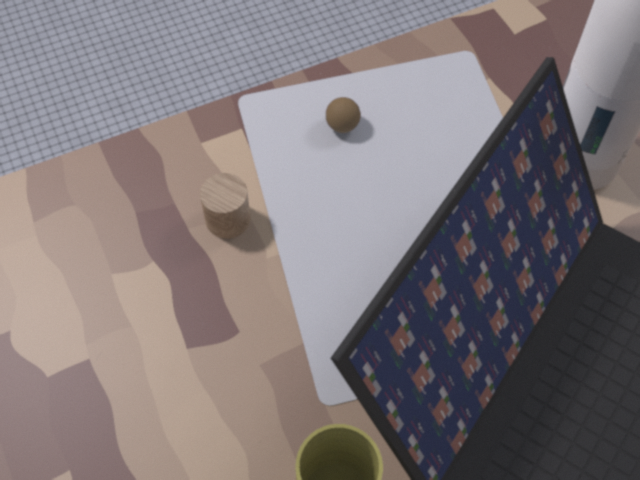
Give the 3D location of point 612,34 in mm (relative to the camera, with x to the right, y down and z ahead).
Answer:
(257, -181, 802)

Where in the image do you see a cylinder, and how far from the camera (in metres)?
[225, 205], 0.920 metres

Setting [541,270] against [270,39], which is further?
[270,39]

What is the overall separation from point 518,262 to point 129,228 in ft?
1.331

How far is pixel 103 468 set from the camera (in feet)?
2.752

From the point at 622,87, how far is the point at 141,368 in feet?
1.731

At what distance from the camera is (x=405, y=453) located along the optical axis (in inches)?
30.16

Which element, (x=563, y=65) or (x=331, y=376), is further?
(x=563, y=65)

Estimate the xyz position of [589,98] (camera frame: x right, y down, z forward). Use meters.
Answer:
(0.259, -0.136, 0.876)

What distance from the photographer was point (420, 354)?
0.754 m

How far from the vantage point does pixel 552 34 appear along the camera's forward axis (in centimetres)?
110.5

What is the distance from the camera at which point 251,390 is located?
2.878ft

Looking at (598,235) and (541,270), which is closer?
(541,270)

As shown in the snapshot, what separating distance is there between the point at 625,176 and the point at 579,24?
0.733 feet

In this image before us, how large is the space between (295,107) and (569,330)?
1.292 feet

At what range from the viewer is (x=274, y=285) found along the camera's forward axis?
36.75 inches

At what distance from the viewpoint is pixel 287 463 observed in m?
0.842

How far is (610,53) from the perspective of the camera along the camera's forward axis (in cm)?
81.8
